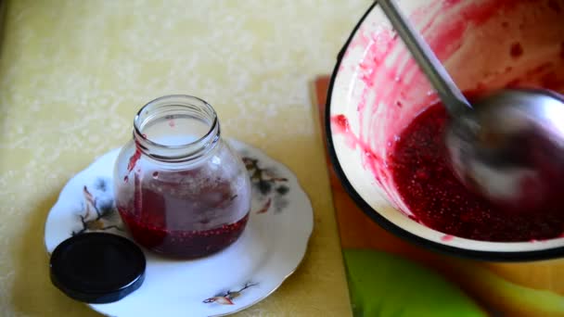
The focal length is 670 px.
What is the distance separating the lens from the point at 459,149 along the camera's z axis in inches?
29.6

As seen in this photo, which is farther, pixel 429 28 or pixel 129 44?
pixel 129 44

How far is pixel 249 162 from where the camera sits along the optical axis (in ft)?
2.72

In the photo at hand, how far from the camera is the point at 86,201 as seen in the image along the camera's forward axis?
2.53 feet

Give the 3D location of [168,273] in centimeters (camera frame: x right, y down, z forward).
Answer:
(-12, 12, 72)

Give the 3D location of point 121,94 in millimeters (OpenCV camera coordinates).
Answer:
(-235, -94, 975)

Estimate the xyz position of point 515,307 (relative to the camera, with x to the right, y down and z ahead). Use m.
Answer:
(0.24, 0.15, 0.70)

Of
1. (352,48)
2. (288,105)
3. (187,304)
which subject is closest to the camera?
(187,304)

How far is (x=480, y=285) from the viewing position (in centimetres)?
71

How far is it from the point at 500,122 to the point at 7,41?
2.47 feet

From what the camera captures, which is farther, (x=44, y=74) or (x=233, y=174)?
(x=44, y=74)

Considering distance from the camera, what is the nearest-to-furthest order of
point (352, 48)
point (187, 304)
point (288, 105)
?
1. point (187, 304)
2. point (352, 48)
3. point (288, 105)

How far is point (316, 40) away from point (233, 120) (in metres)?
0.22

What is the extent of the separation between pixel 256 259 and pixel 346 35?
1.54ft

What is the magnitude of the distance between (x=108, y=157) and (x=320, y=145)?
276 millimetres

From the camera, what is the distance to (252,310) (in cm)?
71

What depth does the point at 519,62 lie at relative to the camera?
0.92 meters

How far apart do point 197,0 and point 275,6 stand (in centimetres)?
13

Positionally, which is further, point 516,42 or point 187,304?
point 516,42

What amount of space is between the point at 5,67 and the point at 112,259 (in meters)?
0.47

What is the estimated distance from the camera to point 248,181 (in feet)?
2.46

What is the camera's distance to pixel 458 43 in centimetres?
91

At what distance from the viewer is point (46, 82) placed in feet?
3.24
